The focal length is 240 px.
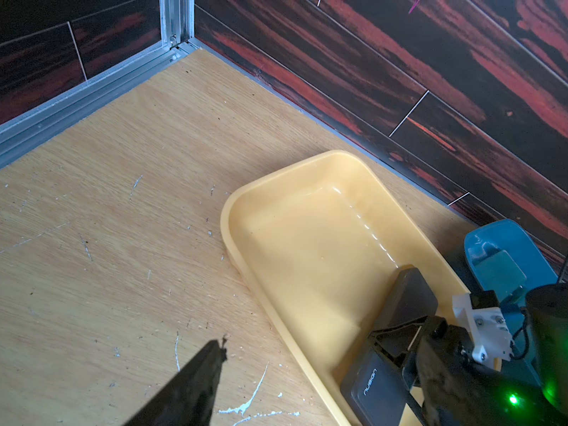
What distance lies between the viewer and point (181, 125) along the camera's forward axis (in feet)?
1.245

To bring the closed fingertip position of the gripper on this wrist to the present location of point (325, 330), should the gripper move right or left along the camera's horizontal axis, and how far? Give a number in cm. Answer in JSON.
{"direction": "right", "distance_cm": 4.1}

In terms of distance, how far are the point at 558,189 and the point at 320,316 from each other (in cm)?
51.8

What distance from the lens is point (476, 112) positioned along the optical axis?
36.6 centimetres

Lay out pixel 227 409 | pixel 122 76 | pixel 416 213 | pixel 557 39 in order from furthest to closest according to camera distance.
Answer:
pixel 416 213
pixel 122 76
pixel 557 39
pixel 227 409

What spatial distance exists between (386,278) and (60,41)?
532 mm

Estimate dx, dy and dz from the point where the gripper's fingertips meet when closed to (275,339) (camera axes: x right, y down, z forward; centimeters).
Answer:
(-2.0, 8.4, 17.9)

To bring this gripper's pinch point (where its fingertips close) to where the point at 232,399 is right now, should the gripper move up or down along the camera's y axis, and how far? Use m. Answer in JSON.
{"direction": "down", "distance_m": 0.120}

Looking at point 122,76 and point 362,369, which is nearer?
point 362,369

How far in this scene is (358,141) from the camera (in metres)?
0.496

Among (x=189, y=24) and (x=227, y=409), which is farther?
(x=189, y=24)

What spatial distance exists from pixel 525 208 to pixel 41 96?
841 millimetres

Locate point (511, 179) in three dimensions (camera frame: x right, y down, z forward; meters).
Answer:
(0.451, -0.063, 0.417)

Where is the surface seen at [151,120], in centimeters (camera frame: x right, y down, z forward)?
(-18.3, -12.2, 36.7)

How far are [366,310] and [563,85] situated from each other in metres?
0.417

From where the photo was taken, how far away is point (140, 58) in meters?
0.440

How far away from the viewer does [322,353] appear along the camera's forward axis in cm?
27.8

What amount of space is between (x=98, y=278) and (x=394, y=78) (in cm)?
47.5

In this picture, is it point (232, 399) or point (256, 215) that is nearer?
point (232, 399)

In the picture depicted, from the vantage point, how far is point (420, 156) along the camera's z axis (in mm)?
462

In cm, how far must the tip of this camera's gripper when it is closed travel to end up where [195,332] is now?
20.4

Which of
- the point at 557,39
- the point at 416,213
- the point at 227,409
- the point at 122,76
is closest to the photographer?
the point at 227,409

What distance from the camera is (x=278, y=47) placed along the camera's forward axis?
1.415ft

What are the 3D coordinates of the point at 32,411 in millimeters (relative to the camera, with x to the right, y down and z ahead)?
(-190, 142, 208)

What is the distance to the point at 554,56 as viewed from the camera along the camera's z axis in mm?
280

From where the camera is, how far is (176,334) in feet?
0.830

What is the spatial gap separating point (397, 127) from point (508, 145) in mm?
195
